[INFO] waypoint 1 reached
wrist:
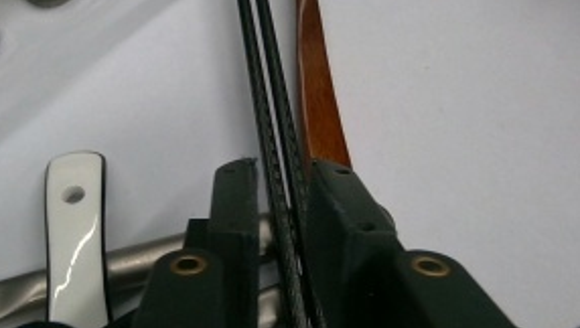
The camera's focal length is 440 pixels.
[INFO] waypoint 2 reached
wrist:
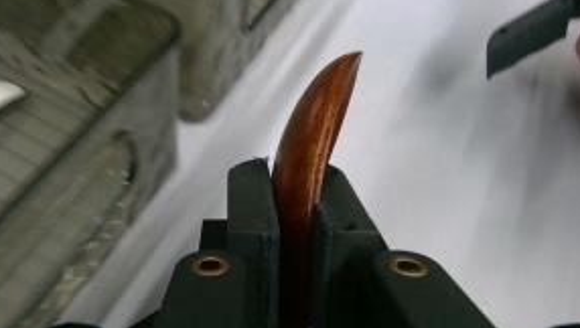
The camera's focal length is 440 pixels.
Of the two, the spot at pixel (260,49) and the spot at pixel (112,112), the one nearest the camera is the spot at pixel (112,112).
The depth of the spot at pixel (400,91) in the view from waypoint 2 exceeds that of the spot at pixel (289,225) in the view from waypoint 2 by 16.4 centimetres.
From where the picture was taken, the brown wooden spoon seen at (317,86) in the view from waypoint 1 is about 16.3 centimetres away.
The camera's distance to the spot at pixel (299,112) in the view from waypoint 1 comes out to 15.9 centimetres.
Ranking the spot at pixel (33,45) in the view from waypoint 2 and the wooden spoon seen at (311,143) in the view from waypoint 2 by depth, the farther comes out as the spot at pixel (33,45) in the view from waypoint 2.
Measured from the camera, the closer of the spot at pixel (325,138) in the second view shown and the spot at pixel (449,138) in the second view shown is the spot at pixel (325,138) in the second view shown.
